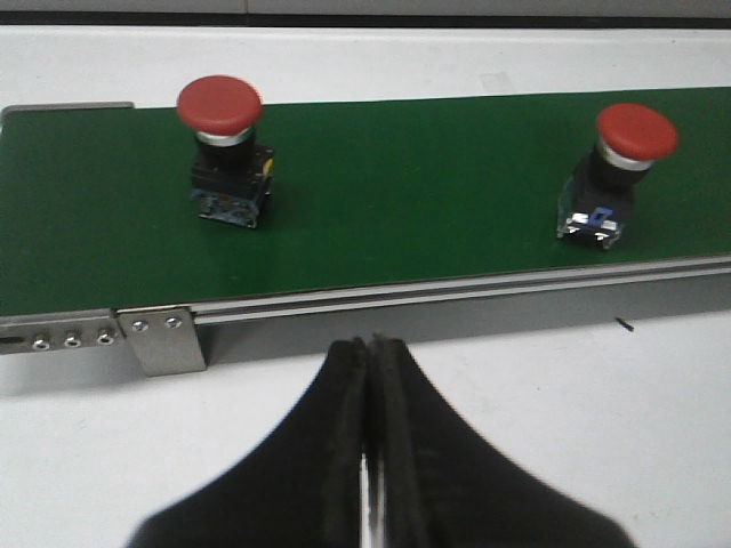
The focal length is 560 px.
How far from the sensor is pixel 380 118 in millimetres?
373

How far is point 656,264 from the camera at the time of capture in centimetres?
32.0

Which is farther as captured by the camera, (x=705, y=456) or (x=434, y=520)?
(x=705, y=456)

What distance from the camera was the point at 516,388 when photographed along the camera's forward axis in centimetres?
34.0

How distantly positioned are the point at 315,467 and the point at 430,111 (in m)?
0.337

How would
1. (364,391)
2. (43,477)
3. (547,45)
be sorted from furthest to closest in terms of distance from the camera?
(547,45) > (43,477) > (364,391)

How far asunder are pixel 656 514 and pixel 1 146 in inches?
16.53

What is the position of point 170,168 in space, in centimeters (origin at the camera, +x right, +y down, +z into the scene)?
(-11.4, -4.7, 32.9)

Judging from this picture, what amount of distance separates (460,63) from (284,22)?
0.176 metres

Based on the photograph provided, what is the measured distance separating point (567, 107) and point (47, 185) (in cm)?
33.6

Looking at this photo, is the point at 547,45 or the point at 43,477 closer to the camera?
the point at 43,477

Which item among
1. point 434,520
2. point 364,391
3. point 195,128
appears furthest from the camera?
point 195,128

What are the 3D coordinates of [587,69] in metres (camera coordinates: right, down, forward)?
(0.218, -0.177, 0.556)

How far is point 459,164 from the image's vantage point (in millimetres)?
352

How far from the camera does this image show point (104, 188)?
0.315 meters

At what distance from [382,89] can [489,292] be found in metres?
0.261

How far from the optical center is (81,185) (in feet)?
1.033

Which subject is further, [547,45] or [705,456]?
[547,45]

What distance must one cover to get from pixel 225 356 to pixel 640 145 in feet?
0.824

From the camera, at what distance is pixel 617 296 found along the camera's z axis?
0.389 metres

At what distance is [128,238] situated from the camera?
29.6 cm

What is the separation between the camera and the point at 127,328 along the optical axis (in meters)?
0.279

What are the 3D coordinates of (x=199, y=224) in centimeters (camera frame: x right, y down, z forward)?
(-9.1, -1.3, 30.5)
